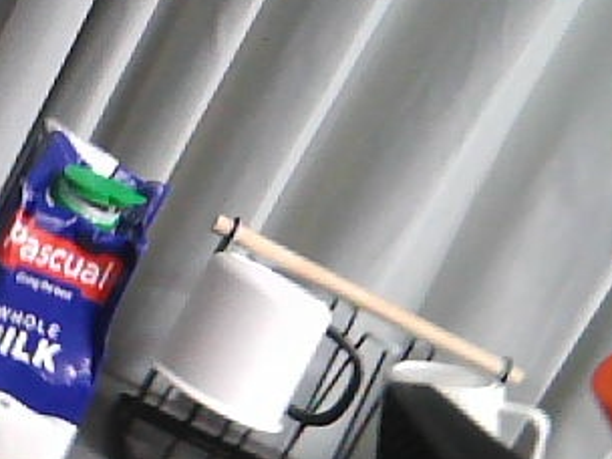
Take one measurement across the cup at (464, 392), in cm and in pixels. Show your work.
True span ≈ 10.2 cm
Edge pixels: (410, 360), (547, 442)
Span in the image = √((547 − 410)² + (442 − 360)²) = 160 px
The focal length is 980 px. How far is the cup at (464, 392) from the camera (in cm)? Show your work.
Depth = focal length × true span / span in the image = 980 × 10.2 / 160 = 62.5 cm
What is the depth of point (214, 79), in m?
0.80
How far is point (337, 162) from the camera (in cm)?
84.0
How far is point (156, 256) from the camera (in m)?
0.84
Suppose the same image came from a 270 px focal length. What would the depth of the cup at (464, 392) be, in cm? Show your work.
Depth = focal length × true span / span in the image = 270 × 10.2 / 160 = 17.2 cm
